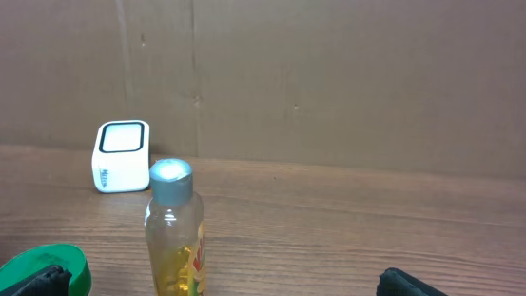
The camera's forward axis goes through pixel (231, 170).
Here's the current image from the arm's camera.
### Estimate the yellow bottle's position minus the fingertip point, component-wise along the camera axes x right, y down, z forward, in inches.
[-1.6, -0.1, 5.1]

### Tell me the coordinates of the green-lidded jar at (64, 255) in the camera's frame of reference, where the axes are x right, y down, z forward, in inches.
[-5.4, 2.8, 10.0]

